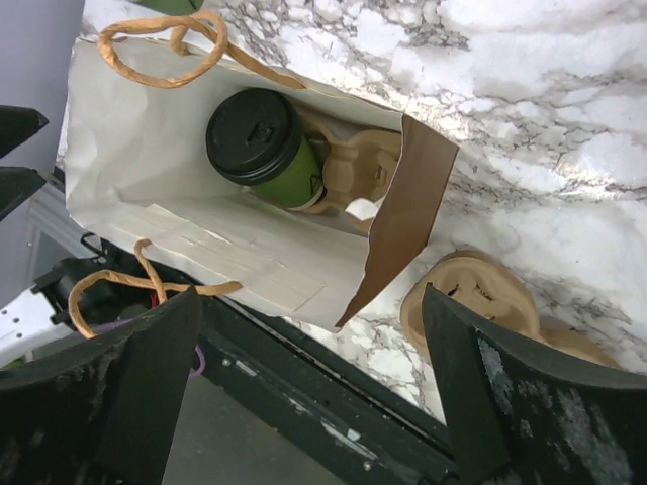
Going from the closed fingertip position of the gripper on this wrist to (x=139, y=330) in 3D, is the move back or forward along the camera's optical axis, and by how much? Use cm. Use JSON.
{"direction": "back", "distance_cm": 4.8}

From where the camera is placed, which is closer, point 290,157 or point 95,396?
point 95,396

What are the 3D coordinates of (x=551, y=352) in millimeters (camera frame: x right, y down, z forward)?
(49, 23, 85)

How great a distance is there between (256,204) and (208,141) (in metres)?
0.085

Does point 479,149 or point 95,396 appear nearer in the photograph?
point 95,396

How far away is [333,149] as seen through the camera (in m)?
0.409

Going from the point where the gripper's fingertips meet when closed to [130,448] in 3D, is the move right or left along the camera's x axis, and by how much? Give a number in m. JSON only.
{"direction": "left", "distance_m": 0.042}

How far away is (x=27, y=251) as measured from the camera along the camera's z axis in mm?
739

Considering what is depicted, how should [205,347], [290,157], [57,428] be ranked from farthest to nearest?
[205,347] > [290,157] > [57,428]

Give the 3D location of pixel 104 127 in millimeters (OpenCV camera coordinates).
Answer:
(-154, -81, 274)

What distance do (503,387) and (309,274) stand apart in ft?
0.622

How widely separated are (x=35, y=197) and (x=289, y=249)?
25.47 inches

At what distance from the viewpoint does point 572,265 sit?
0.387 meters

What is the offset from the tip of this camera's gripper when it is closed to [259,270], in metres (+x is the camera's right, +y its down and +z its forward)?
(-0.037, -0.003, 0.107)

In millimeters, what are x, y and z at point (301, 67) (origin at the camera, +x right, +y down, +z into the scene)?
(-29, -209, 466)

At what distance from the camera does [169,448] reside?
0.391 ft

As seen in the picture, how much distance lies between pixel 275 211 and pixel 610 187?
32.2cm

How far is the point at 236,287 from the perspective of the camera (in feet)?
0.766

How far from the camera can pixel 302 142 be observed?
360mm

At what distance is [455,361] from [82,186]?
275mm

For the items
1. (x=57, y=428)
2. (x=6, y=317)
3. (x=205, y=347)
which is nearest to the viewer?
(x=57, y=428)

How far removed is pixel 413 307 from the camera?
0.370 meters

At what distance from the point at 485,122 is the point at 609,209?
141 millimetres

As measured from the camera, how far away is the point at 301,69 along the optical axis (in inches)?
18.35

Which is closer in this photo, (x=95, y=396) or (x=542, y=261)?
(x=95, y=396)

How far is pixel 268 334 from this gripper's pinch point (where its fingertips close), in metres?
0.421

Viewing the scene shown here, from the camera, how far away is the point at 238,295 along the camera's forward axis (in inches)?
9.24
